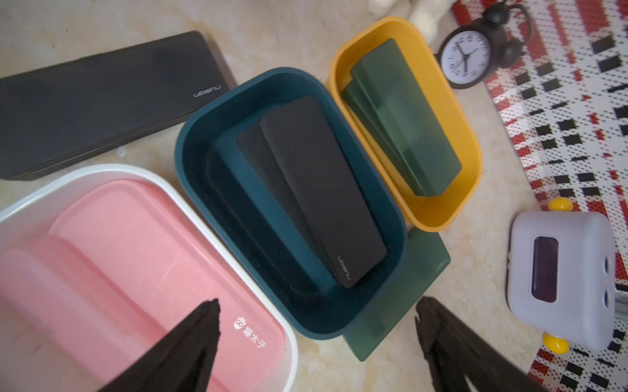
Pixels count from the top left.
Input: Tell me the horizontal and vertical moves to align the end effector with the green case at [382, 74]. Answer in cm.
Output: Move 8.3 cm to the right and 8.8 cm up.
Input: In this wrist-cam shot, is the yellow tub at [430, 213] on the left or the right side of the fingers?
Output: Hmm, right.
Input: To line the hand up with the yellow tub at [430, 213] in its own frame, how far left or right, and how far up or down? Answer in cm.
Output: In the end effector's frame, pointing the fingers straight at the yellow tub at [430, 213] calls for a shift of 16.2 cm to the right and 7.8 cm down.
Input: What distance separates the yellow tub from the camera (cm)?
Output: It's about 31.7 cm away.
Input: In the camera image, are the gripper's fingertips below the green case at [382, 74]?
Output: Yes.
